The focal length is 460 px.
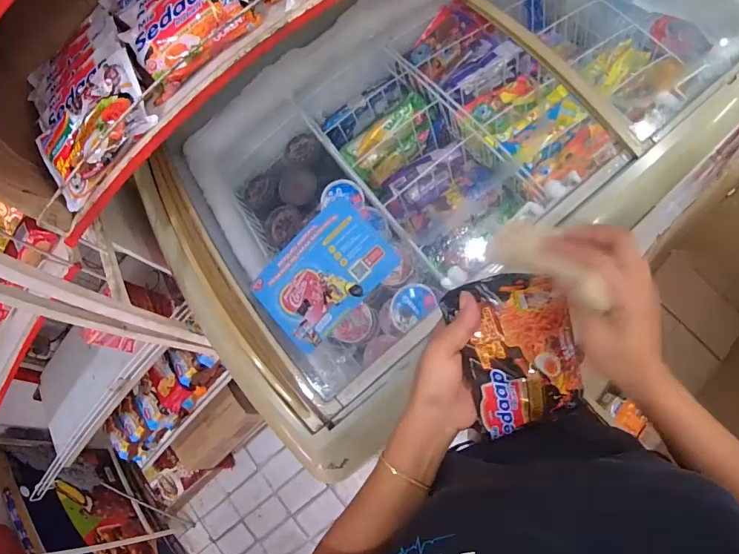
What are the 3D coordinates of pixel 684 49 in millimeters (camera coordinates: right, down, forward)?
(548, -436, 612)

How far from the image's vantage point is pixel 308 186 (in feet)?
2.775

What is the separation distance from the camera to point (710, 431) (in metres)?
0.261

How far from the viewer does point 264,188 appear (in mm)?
899

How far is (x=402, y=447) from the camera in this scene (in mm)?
349

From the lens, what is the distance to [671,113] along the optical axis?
51.6cm

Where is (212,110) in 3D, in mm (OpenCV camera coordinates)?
(-305, -295, 766)

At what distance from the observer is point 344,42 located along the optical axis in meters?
0.775

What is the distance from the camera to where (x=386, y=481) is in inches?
13.90

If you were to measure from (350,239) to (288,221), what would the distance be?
12.79 inches

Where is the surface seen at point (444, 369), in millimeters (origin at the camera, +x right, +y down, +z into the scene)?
(56, 71, 343)

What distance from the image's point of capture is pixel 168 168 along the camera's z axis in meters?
0.667

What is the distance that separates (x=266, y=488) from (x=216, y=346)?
1132mm

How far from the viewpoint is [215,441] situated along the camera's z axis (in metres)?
1.296

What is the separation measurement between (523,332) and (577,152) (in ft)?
1.560

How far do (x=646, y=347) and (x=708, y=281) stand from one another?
0.645 meters

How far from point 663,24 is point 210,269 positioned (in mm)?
907
